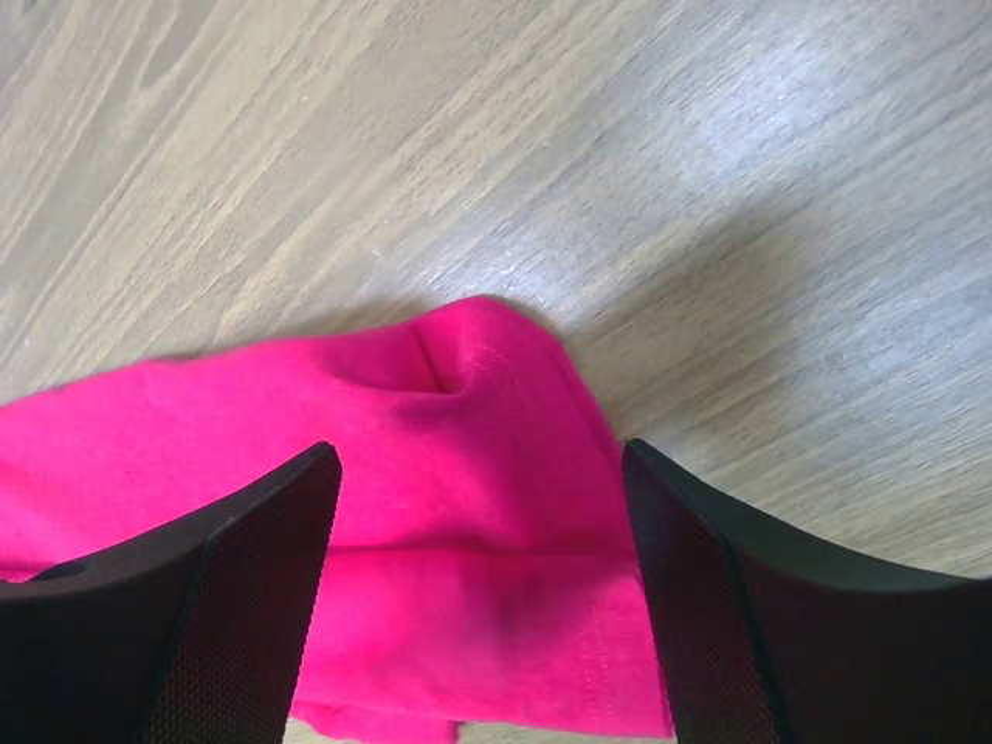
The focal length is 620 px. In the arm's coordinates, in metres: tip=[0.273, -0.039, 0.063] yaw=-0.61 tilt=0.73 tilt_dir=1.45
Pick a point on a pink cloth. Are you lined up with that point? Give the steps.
Pink cloth: at (481, 597)
Where the gripper would land if lowered vertically: (528, 415)
Error right in the picture ≈ -0.014 m
Error up in the picture ≈ -0.062 m
Picture right, in the arm's axes = (cos(yaw), sin(yaw)) = (cos(-0.61), sin(-0.61)) = (0.820, -0.573)
Picture up, in the arm's axes = (-sin(yaw), cos(yaw)) = (0.573, 0.820)
Move = error right * picture right + error up * picture up = -0.014 * (0.820, -0.573) + (-0.062) * (0.573, 0.820) = (-0.047, -0.043) m
New position = tip + move = (0.273, -0.039) + (-0.047, -0.043) = (0.226, -0.082) m
Distance to move = sqrt((-0.047)^2 + (-0.043)^2) = 0.064 m
Lined up (within 0.02 m)? 0.064 >= 0.02, so no
